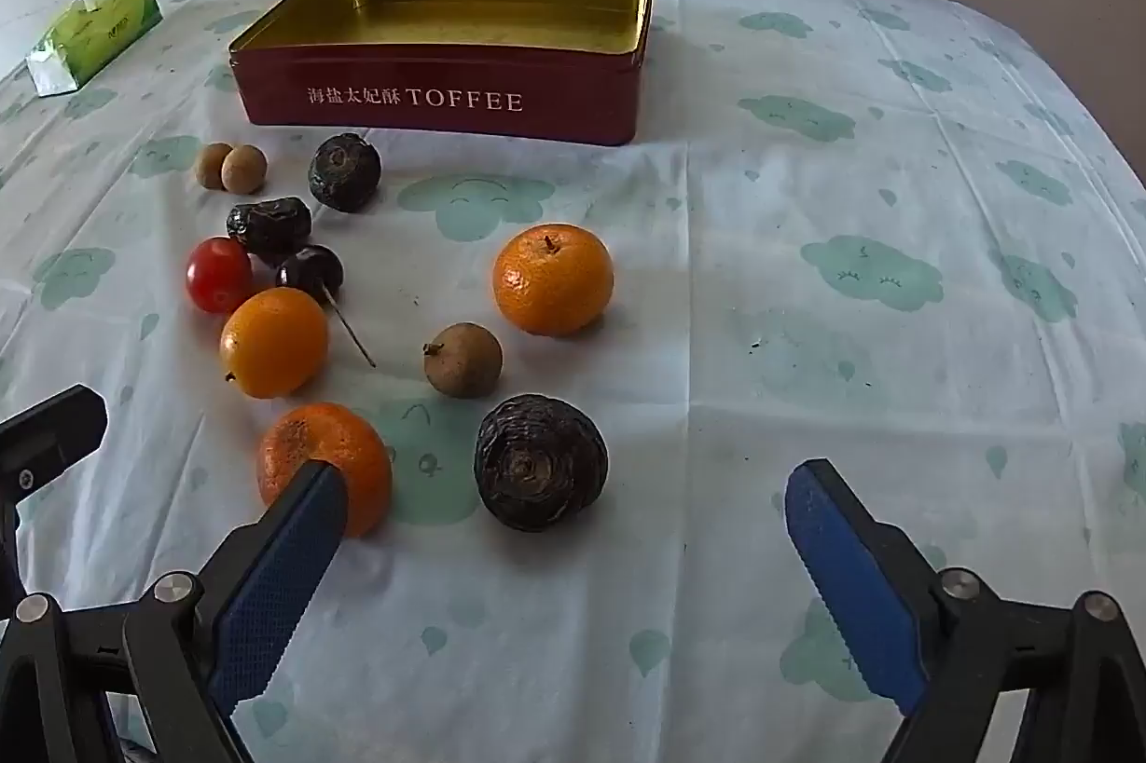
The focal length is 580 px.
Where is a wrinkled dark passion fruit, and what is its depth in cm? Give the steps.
Position in the image: (537, 456)
Opposite edges: (479, 490), (594, 426)
Size in pixels = √((594 − 479)² + (490 − 426)²) = 132 px
Real size ≈ 3.7 cm
Distance = focal length × real size / size in pixels = 580 × 3.7 / 132 = 16.3 cm
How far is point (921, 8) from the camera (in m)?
0.477
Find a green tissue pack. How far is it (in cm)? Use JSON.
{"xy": [123, 11], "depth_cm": 38.1}
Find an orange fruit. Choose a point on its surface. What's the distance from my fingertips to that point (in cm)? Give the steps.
Where the fingertips would meet: at (573, 463), depth ≈ 12.9 cm
Orange fruit: at (553, 276), depth ≈ 18.8 cm
Ahead = object depth − fingertip depth = 18.8 − 12.9 = 5.9 cm
Right of the fingertips ≈ -0.6 cm
Down from the fingertips ≈ -4.6 cm
Straight-line distance = √(ahead² + right² + down²) = √(5.9² + (-0.6)² + (-4.6)²) = 7.5 cm
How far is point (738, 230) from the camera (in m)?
0.245
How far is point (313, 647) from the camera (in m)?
0.136
